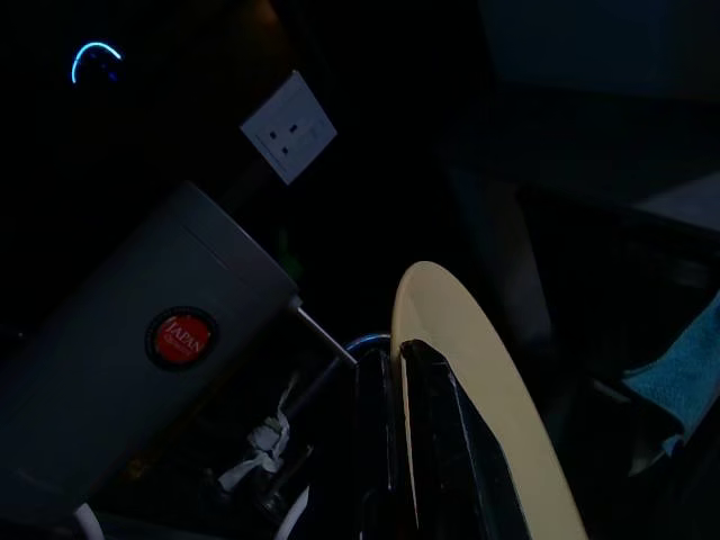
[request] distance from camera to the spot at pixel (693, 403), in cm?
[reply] Around 48.2 cm
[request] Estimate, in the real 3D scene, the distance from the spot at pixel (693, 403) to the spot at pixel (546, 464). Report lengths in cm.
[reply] Around 35.3 cm
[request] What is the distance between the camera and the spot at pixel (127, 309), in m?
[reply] Around 0.292 m
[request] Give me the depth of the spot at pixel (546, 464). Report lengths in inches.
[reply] Around 9.5 in
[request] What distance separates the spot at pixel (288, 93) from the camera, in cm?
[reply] Around 46.1 cm
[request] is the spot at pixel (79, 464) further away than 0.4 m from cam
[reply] No
